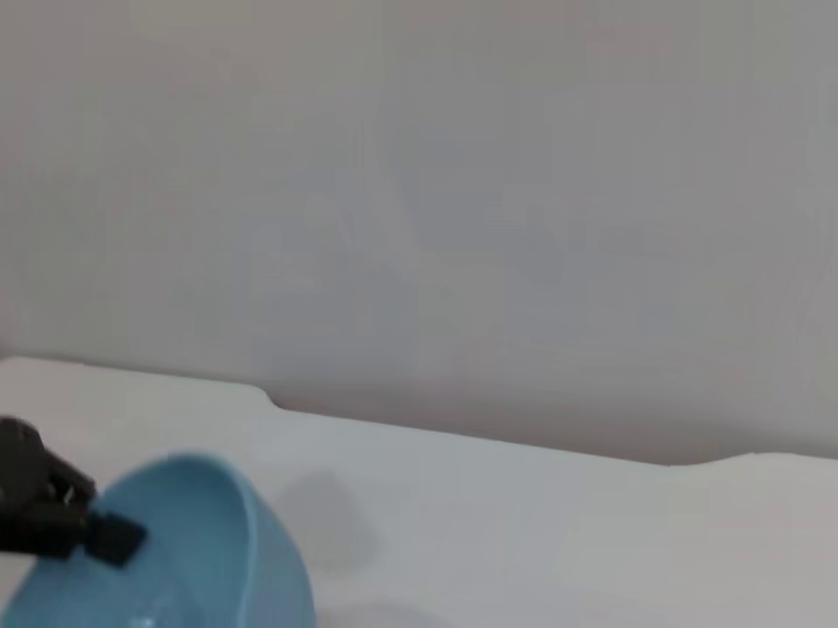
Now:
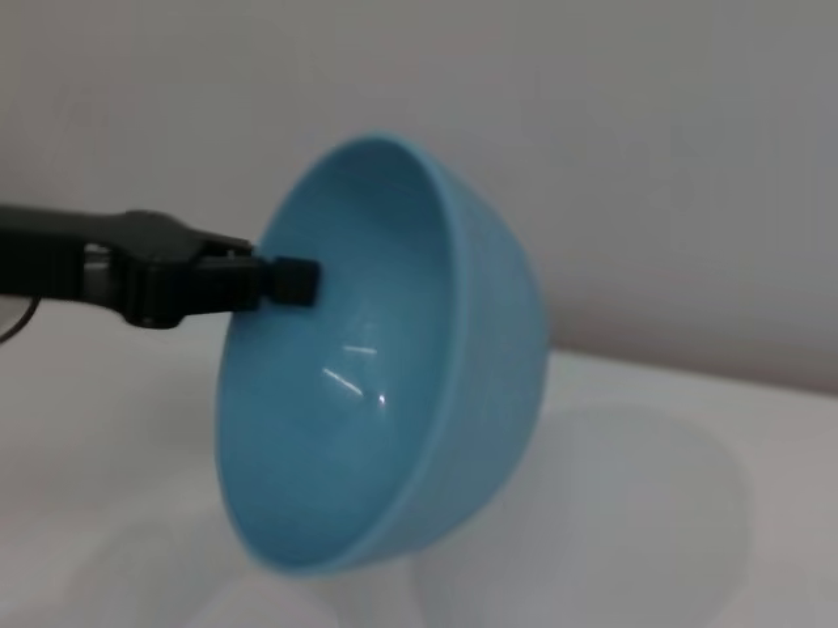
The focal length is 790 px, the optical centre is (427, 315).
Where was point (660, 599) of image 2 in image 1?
out of view
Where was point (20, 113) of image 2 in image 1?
out of view
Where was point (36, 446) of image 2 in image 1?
out of view
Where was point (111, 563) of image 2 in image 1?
out of view
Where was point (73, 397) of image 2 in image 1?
out of view
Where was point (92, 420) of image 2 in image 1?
out of view
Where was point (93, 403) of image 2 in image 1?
out of view
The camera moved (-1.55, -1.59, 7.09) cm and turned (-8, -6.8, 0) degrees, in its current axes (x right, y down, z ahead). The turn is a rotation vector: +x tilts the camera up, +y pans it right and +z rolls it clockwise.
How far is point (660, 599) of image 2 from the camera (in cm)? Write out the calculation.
Match in image 1: out of view, so can't triangulate
Depth by eye ≈ 34.1 cm
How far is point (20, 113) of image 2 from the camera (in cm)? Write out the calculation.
Match in image 1: out of view, so can't triangulate
Depth by eye ≈ 73.8 cm
